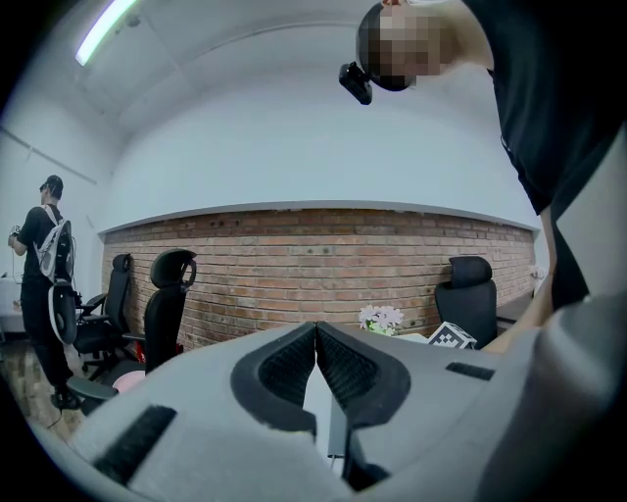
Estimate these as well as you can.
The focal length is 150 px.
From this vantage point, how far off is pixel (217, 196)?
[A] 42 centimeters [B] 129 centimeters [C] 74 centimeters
C

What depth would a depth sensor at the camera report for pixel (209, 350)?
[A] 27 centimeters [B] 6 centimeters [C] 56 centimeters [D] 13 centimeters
B

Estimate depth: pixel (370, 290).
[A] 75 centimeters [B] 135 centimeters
A

